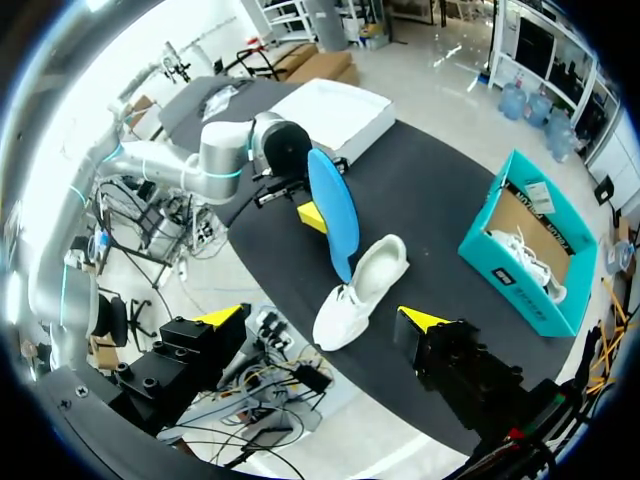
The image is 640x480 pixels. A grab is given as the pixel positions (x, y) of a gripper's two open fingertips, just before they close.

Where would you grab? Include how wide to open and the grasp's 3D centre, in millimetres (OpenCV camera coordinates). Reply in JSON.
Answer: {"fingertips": [[336, 283], [377, 307]], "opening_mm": 85, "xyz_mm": [61, 105, 357]}

